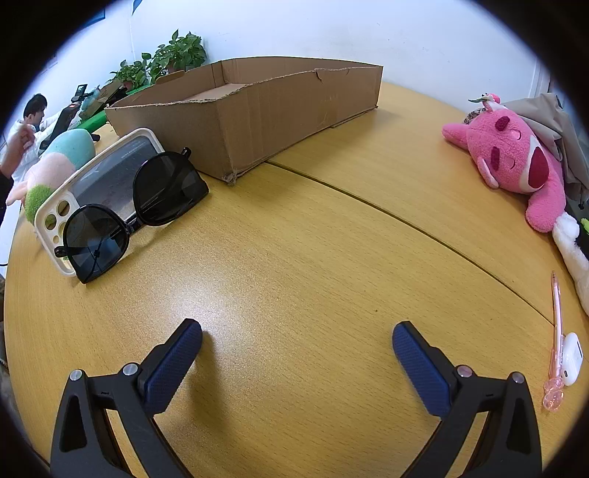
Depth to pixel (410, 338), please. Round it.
0.09 m.
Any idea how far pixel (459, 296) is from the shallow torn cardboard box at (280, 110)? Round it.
0.21 m.
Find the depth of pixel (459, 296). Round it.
0.12 m.
